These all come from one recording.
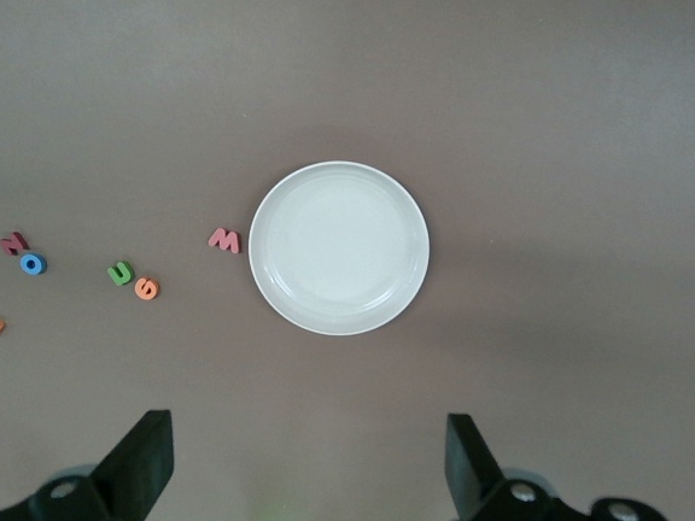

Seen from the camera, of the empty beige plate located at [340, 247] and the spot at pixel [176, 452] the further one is the spot at pixel [176, 452].
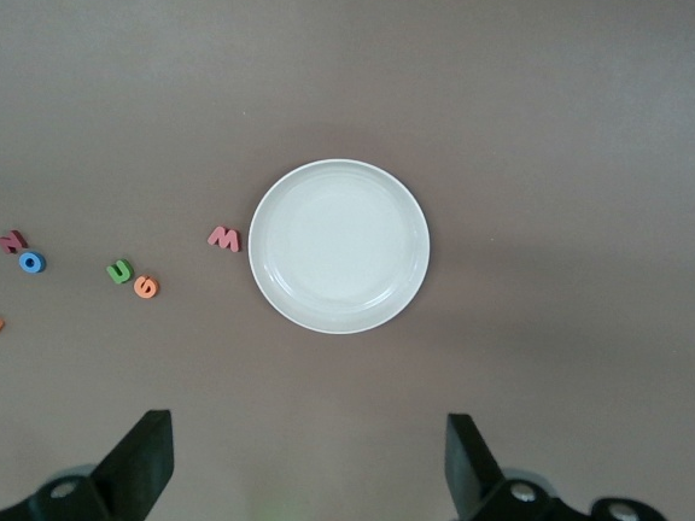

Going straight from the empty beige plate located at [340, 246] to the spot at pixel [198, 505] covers 0.428 m.
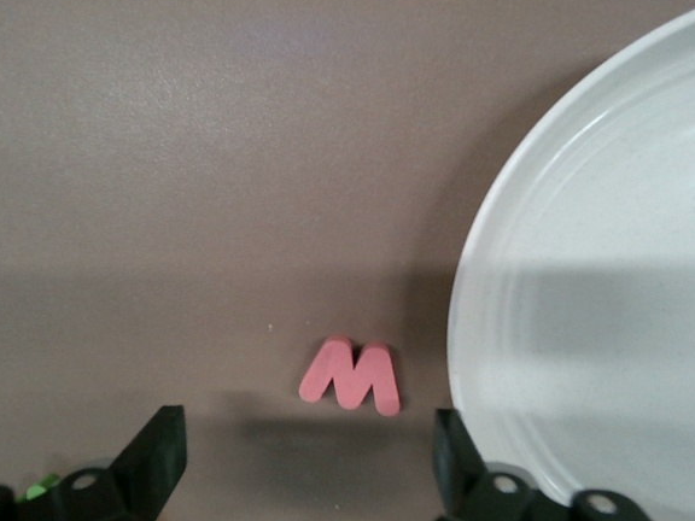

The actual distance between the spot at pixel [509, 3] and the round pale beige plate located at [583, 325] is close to 0.110 m.
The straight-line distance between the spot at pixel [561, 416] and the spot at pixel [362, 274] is 0.084 m.
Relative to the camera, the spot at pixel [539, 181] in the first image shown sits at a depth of 0.512 m.
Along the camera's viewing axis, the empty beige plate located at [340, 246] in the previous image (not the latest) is 0.530 m out.
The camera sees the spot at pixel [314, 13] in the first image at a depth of 0.469 m.
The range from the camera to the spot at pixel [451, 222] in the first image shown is 0.526 m.
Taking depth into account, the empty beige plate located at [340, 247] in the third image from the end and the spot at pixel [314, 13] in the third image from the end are 0.246 m apart.
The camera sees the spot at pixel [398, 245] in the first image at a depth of 0.527 m.
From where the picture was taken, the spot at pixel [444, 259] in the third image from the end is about 0.539 m away.
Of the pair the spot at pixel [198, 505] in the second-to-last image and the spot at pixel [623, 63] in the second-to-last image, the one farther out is the spot at pixel [198, 505] in the second-to-last image.
